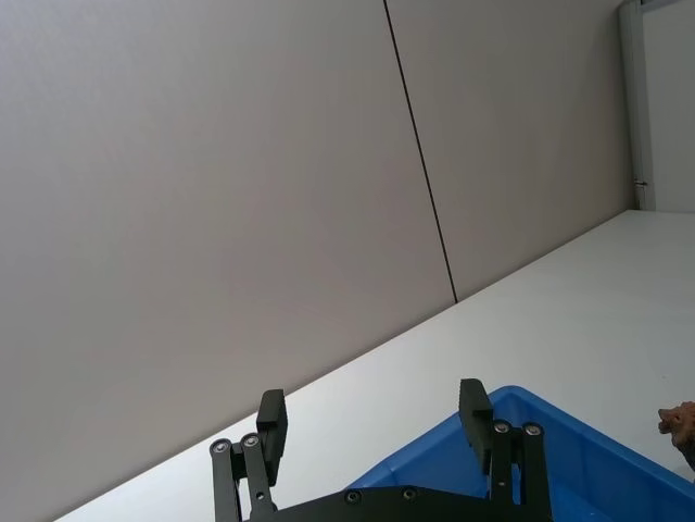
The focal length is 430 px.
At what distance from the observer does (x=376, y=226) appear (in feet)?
1.892

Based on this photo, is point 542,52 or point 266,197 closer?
point 266,197

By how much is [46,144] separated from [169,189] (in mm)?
115

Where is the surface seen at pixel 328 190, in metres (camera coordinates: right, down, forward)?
(-0.026, -0.080, 0.538)

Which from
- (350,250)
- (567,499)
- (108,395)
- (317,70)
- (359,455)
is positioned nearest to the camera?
(567,499)

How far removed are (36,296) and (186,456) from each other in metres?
0.230

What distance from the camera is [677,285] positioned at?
1.762ft

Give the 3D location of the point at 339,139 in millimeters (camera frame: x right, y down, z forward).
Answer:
(-13, -143, 536)

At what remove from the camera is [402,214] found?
592 millimetres

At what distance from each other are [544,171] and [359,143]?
1.097 feet

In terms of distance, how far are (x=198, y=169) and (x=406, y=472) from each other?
361 mm

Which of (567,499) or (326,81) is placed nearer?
(567,499)

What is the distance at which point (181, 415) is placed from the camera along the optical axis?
0.489 meters

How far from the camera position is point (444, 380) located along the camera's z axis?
48.9 centimetres

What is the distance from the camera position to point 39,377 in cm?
41.7

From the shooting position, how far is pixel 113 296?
0.439 meters

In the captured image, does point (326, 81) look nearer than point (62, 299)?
No

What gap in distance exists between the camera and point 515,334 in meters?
0.535

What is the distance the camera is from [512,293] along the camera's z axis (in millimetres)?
633

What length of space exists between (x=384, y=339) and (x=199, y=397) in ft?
0.841

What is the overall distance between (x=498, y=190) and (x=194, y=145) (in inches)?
17.55

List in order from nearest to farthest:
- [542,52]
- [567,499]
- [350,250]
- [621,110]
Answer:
[567,499] → [350,250] → [542,52] → [621,110]

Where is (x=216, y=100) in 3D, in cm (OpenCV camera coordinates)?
(-14.5, -16.8, 46.6)
